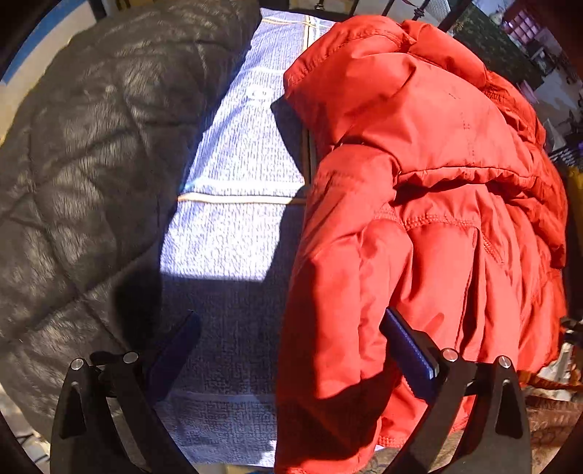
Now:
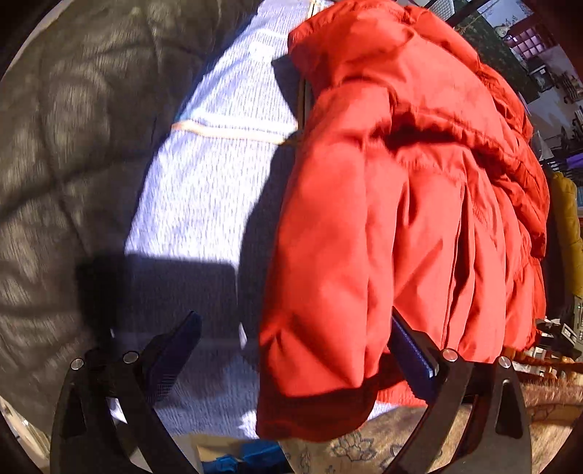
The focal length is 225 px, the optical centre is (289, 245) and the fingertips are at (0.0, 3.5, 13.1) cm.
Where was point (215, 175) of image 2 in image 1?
[227, 246]
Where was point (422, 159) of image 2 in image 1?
[432, 209]
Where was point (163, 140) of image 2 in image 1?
[171, 216]
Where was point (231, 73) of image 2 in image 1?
[230, 127]
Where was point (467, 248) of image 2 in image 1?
[477, 299]
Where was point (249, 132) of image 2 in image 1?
[255, 196]
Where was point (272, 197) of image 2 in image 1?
[282, 262]
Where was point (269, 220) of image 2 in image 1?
[280, 286]
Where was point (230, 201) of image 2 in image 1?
[243, 272]
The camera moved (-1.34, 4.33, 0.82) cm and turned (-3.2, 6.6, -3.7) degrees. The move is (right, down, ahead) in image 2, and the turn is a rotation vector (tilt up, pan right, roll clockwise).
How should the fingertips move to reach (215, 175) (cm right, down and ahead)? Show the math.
In image 1: (227, 246)
Lens distortion: too large to triangulate
Depth by eye: about 16.7 cm
Right of the camera: about -5.9 cm
Down from the camera: about -5.6 cm
From the fingertips = (right, down, depth) - fingertips = (-5.9, -5.6, 16.7) - (0.0, 3.5, 13.1) = (-5.9, -9.1, 3.6) cm
Would the fingertips close on that exact spot? no
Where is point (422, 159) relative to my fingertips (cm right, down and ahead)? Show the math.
In image 1: (432, 209)
Lens distortion: too large to triangulate
Depth by eye: about 16.1 cm
Right of the camera: about 11.6 cm
Down from the camera: about -7.5 cm
From the fingertips = (right, down, depth) - fingertips = (11.6, -7.5, 16.1) - (0.0, 3.5, 13.1) = (11.6, -11.0, 3.0) cm
Would the fingertips close on that exact spot? no
